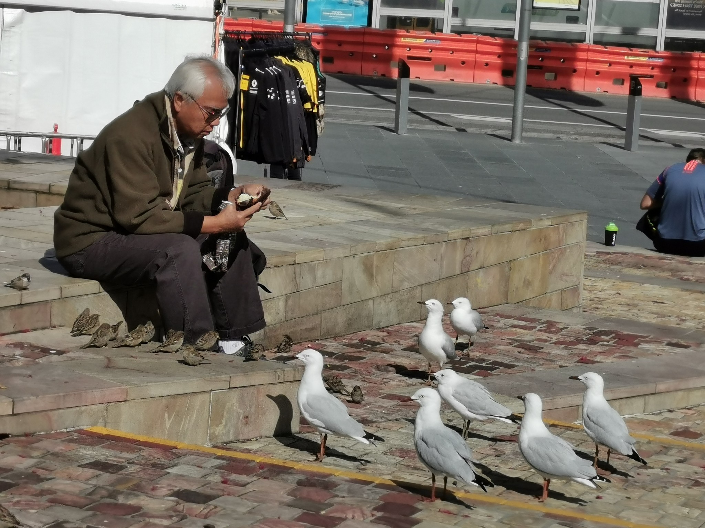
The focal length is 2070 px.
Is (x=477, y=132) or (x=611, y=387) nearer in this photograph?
(x=611, y=387)

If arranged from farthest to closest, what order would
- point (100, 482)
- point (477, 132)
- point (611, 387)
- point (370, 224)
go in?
point (477, 132)
point (370, 224)
point (611, 387)
point (100, 482)

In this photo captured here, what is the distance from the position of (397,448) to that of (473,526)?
249 centimetres

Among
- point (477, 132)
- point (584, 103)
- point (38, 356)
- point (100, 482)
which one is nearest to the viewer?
point (100, 482)

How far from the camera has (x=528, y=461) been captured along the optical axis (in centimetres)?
875

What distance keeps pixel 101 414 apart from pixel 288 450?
139 centimetres

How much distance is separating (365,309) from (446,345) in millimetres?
2641

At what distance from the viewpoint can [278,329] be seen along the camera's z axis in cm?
1391

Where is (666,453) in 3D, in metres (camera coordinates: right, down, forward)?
(1.67, 1.00, 10.98)

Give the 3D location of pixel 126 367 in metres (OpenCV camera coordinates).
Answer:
(-1.03, 0.47, 9.42)

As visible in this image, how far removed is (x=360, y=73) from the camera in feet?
175

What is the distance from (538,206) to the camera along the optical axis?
1983 cm

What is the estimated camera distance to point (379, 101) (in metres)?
44.9

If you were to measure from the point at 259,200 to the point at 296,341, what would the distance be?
3.54 m

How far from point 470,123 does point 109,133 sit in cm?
3020

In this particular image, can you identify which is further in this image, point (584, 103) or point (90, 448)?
point (584, 103)

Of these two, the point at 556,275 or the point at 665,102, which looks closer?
the point at 556,275

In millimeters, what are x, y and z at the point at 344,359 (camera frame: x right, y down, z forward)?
(-54, 643, 13895)

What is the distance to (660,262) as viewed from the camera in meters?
24.6

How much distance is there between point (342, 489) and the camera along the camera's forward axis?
26.1ft

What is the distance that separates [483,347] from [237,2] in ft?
133

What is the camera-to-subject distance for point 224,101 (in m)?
10.4

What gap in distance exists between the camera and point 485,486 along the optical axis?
8.75 meters
